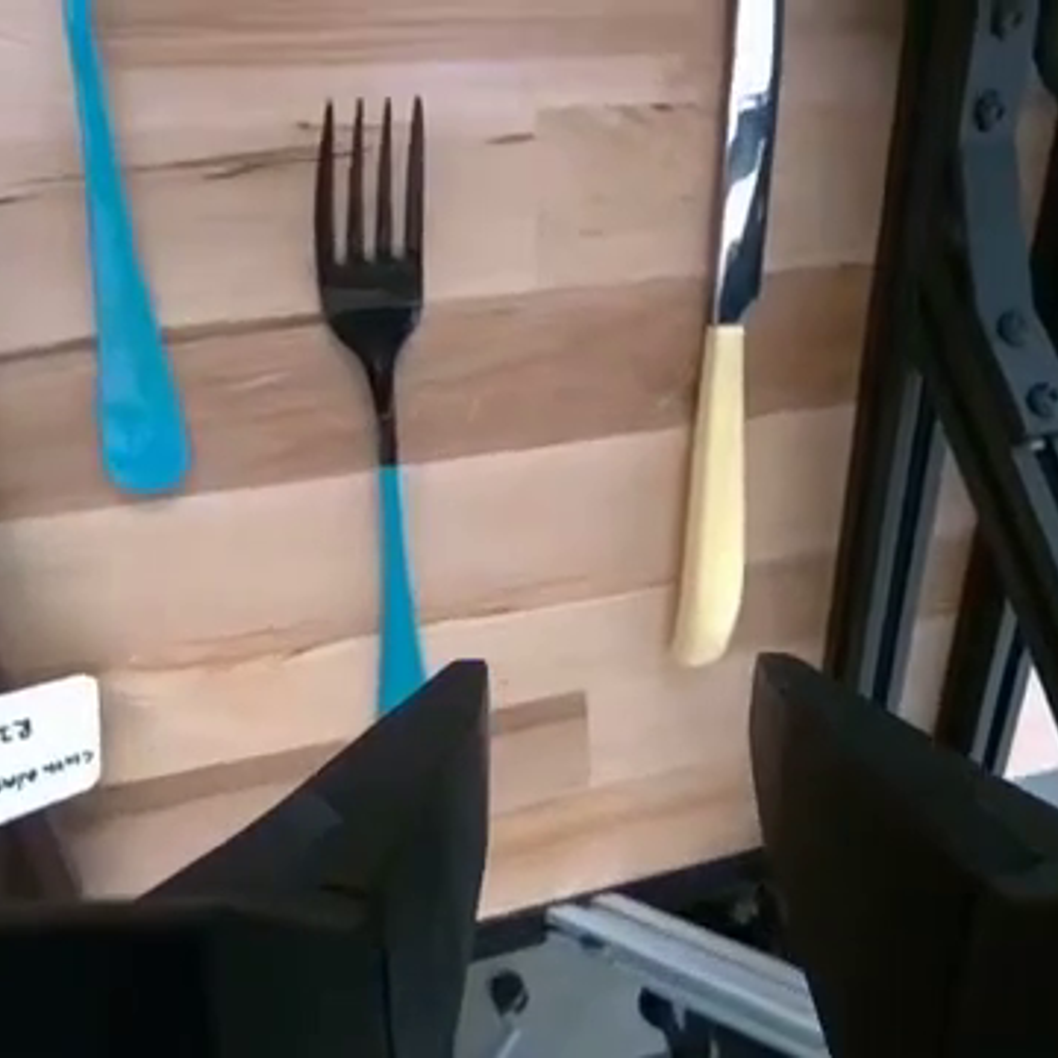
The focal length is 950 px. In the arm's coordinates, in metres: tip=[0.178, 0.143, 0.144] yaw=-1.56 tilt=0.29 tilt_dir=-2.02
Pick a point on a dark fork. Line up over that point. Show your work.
Dark fork: at (368, 277)
Going straight down, the gripper lands at: (404, 324)
Error right in the image ≈ -0.009 m
Error up in the image ≈ 0.012 m
Image right, in the arm's axes = (cos(yaw), sin(yaw)) = (cos(-1.56), sin(-1.56)) = (0.011, -1.000)
Image up, in the arm's axes = (-sin(yaw), cos(yaw)) = (1.000, 0.011)
Move = error right × image right + error up × image up = -0.009 × (0.011, -1.000) + 0.012 × (1.000, 0.011) = (0.012, 0.009) m
Target = tip + move = (0.178, 0.143) + (0.012, 0.009) = (0.190, 0.152) m
Length of the move = √(0.012² + 0.009²) = 0.015 m
Already lined up (within 0.02 m)? 0.015 < 0.02, so yes
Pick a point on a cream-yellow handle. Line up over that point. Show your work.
Cream-yellow handle: at (715, 509)
Going straight down, the gripper lands at: (404, 324)
Error right in the image ≈ 0.091 m
Error up in the image ≈ -0.062 m
Image right, in the arm's axes = (cos(yaw), sin(yaw)) = (cos(-1.56), sin(-1.56)) = (0.011, -1.000)
Image up, in the arm's axes = (-sin(yaw), cos(yaw)) = (1.000, 0.011)
Move = error right × image right + error up × image up = 0.091 × (0.011, -1.000) + (-0.062) × (1.000, 0.011) = (-0.061, -0.092) m
Target = tip + move = (0.178, 0.143) + (-0.061, -0.092) = (0.117, 0.051) m
Length of the move = √((-0.061)² + (-0.092)²) = 0.110 m
Already lined up (within 0.02 m)? 0.110 ≥ 0.02, so no
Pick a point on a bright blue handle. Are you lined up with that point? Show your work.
Bright blue handle: at (139, 409)
Going straight down, the gripper lands at: (404, 324)
Error right in the image ≈ -0.067 m
Error up in the image ≈ -0.015 m
Image right, in the arm's axes = (cos(yaw), sin(yaw)) = (cos(-1.56), sin(-1.56)) = (0.011, -1.000)
Image up, in the arm's axes = (-sin(yaw), cos(yaw)) = (1.000, 0.011)
Move = error right × image right + error up × image up = -0.067 × (0.011, -1.000) + (-0.015) × (1.000, 0.011) = (-0.016, 0.067) m
Target = tip + move = (0.178, 0.143) + (-0.016, 0.067) = (0.162, 0.210) m
Length of the move = √((-0.016)² + 0.067²) = 0.069 m
Lined up (within 0.02 m)? 0.069 ≥ 0.02, so no
